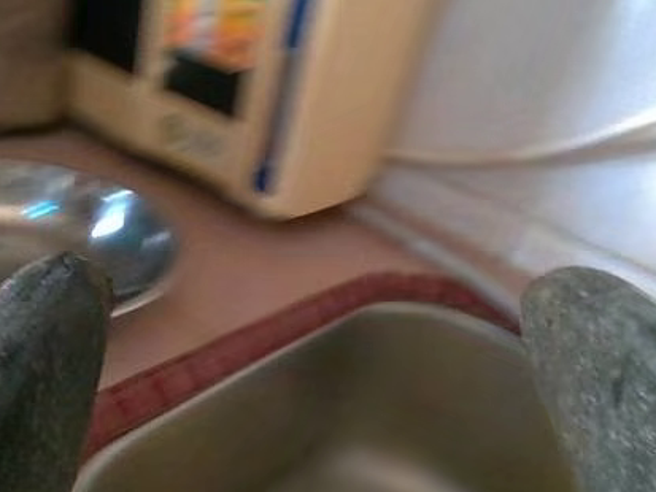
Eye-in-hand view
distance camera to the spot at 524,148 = 19 in
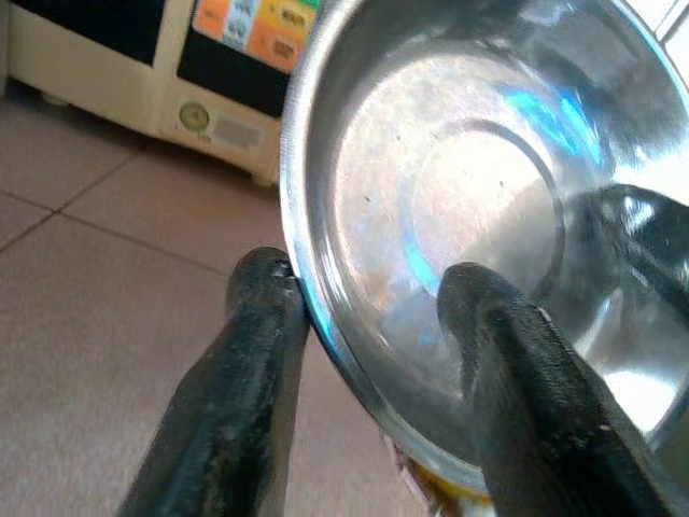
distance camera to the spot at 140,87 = 11 in
